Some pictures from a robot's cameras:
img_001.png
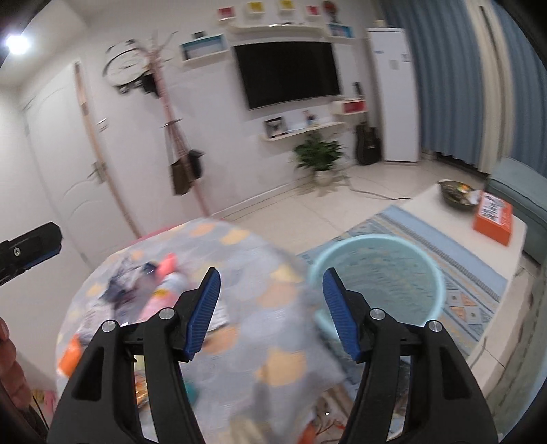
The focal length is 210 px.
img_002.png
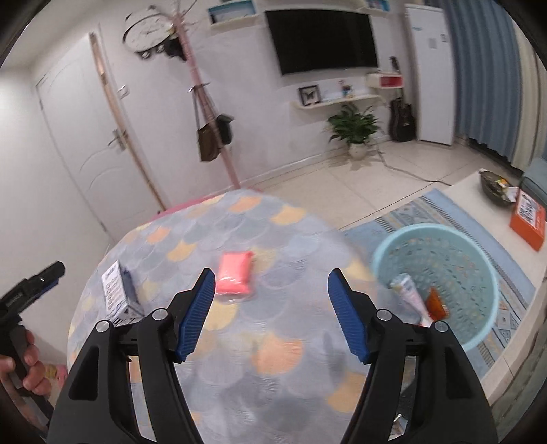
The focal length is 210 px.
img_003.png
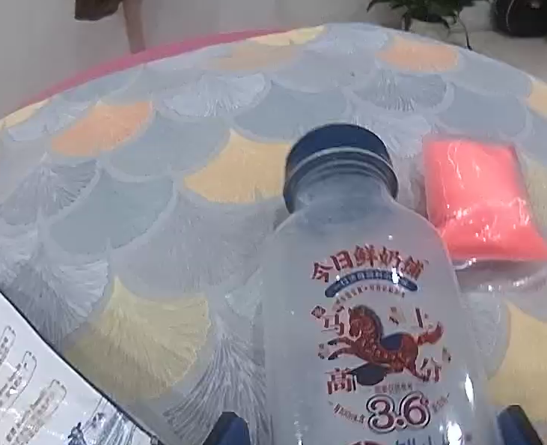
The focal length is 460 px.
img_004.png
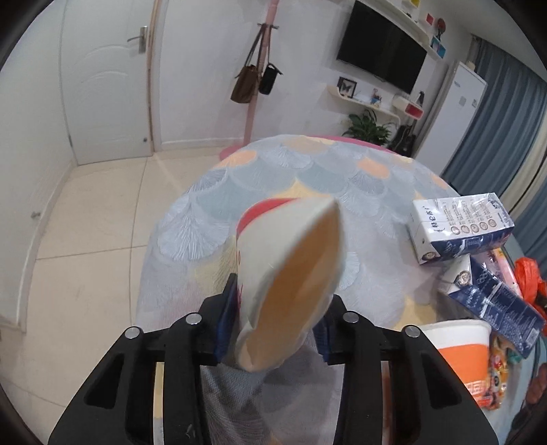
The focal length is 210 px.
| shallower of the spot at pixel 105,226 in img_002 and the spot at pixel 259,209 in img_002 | The spot at pixel 259,209 in img_002 |
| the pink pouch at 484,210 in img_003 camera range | 15.9 centimeters |
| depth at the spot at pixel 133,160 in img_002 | 142.5 centimeters |
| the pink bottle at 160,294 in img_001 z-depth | 25.0 centimeters |
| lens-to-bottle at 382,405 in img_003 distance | 8.8 centimeters |
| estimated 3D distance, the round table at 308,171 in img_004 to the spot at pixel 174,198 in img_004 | 113.7 centimeters |
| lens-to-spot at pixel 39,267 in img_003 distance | 18.1 centimeters |
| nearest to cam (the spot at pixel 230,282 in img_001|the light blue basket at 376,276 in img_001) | The spot at pixel 230,282 in img_001 |
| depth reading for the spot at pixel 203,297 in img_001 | 9.0 centimeters |
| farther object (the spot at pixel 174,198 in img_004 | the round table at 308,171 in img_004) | The spot at pixel 174,198 in img_004 |
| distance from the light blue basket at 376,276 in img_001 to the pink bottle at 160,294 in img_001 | 46.9 centimeters |
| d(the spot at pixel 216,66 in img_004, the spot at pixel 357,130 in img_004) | 136.1 centimeters |
